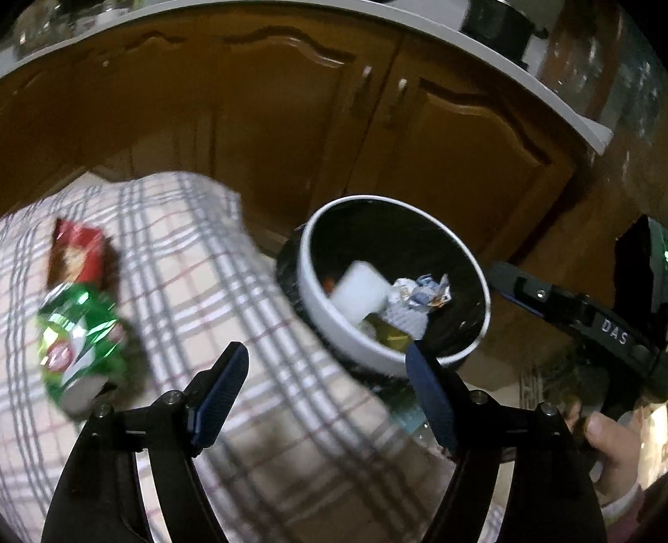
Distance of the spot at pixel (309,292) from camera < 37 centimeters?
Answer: Yes.
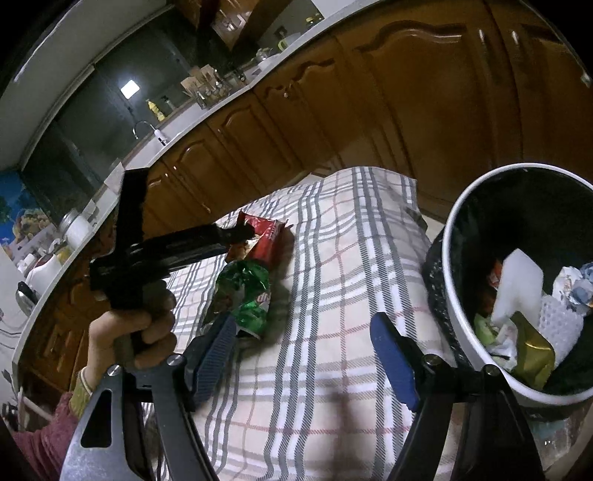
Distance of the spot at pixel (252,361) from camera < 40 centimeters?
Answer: Yes.
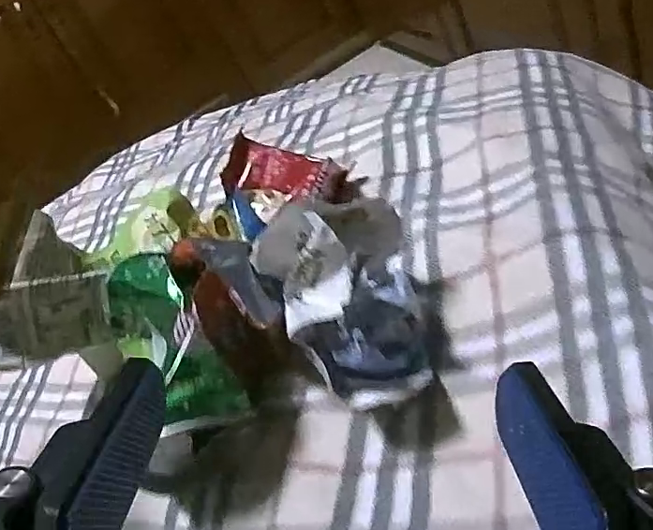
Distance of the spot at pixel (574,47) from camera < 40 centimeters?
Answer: No.
